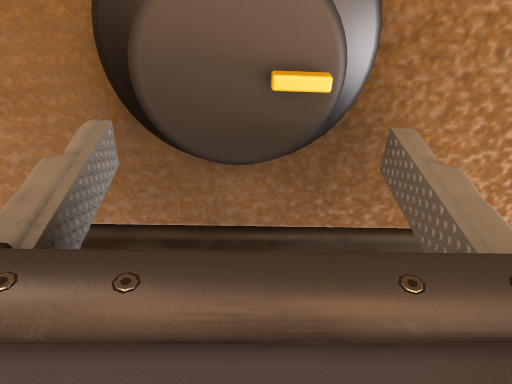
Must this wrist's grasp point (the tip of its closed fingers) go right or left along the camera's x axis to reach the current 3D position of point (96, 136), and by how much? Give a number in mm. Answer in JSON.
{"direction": "left", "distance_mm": 54}

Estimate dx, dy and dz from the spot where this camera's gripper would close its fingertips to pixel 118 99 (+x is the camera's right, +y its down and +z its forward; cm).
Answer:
(-5.8, -2.2, 1.4)

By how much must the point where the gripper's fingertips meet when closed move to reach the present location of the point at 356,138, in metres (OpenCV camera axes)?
(0.049, -0.007, 0.029)

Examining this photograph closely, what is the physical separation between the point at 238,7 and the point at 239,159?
49mm

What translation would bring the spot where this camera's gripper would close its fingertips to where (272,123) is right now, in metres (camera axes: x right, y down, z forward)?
(0.007, -0.004, -0.028)

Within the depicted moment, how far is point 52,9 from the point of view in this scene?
0.156 metres

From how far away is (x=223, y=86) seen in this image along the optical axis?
0.127 meters

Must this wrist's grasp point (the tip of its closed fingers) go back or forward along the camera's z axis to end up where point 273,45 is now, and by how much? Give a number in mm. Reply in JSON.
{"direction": "back", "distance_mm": 42}

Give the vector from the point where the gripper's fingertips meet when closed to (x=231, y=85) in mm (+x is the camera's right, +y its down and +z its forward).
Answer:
(-6, -15, -36)

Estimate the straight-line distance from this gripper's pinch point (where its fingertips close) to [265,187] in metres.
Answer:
0.046

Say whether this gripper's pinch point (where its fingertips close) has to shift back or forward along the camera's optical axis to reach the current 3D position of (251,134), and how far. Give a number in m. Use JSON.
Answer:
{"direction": "back", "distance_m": 0.026}

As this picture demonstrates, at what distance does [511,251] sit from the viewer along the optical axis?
0.330 feet

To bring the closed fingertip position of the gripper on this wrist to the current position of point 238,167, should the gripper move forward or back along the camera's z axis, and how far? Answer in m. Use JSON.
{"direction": "forward", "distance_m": 0.036}

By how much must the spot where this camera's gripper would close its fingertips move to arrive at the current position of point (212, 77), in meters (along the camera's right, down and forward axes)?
(-0.012, -0.017, -0.038)

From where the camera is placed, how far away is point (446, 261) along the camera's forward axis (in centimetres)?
7.9

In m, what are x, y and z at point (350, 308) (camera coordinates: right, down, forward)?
(0.016, 0.019, 0.068)

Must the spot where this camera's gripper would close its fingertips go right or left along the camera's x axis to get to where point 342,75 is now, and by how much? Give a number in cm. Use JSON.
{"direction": "right", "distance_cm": 2.8}

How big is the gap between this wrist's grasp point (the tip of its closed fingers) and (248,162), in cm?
2.1

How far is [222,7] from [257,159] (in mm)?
50

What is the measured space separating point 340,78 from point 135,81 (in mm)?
63
